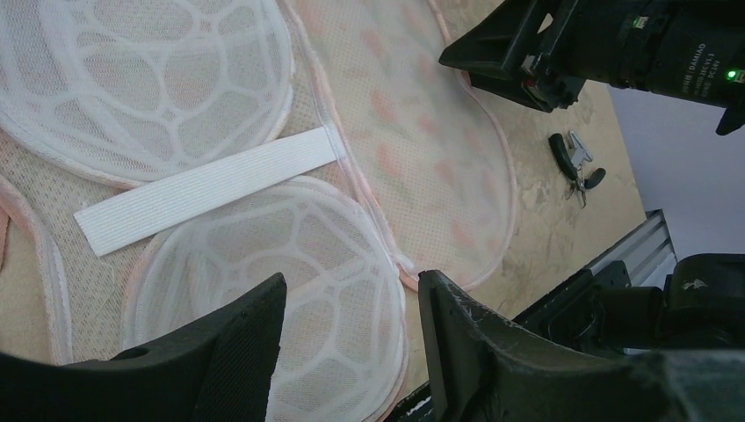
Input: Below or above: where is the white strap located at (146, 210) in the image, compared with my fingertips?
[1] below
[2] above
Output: [2]
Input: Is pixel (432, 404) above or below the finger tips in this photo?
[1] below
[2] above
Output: [1]
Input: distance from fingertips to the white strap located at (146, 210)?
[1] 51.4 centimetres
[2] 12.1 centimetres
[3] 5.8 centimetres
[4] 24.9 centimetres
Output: [2]
